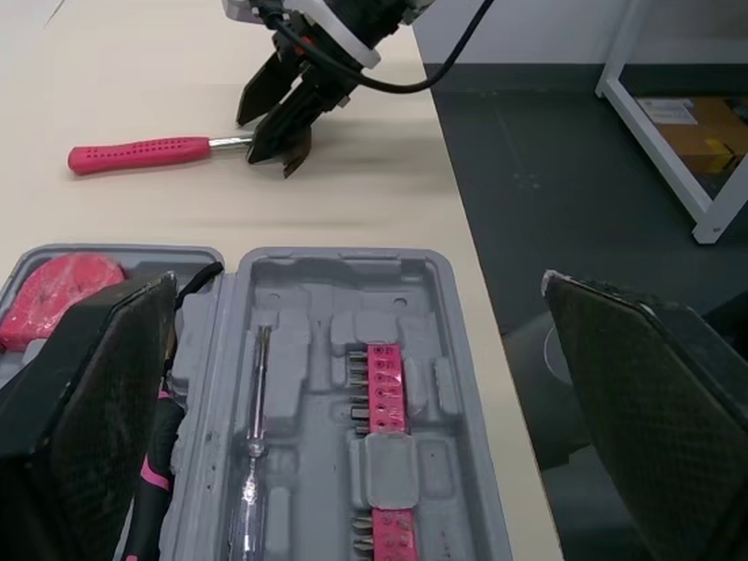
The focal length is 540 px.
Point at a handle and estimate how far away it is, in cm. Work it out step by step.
Location: (87, 160)
Edge pixels: (68, 161), (209, 148)
Size in pixels = √((209 - 68)² + (161 - 148)²) = 142 px
Actual size ≈ 9.9 cm
Distance from the camera = focal length · actual size / size in pixels = 540 · 9.9 / 142 = 37.6 cm
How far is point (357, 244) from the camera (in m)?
0.330
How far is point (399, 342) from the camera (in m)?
0.273
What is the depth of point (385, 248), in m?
0.306
